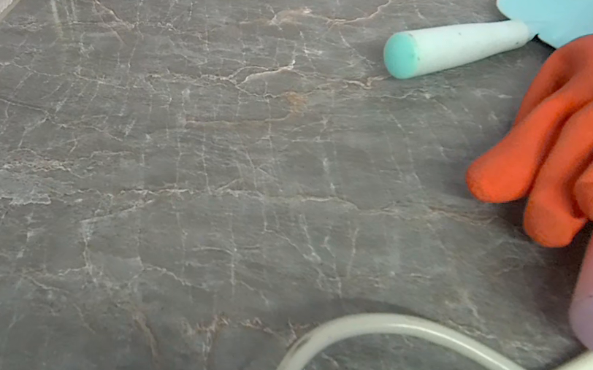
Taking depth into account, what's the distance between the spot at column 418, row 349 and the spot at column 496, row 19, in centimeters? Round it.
From the spot at column 418, row 349 to the spot at column 496, row 19 it is 25 centimeters.
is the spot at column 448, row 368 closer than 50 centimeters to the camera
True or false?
True
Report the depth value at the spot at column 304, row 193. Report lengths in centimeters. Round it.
From the viewpoint of this photo, the spot at column 304, row 193 is 26 centimeters away.
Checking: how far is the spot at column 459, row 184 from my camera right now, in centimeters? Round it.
The camera is separated from the spot at column 459, row 184 by 28 centimeters.
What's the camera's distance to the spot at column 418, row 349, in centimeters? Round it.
From the viewpoint of this photo, the spot at column 418, row 349 is 22 centimeters away.
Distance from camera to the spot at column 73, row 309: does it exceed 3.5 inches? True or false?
True
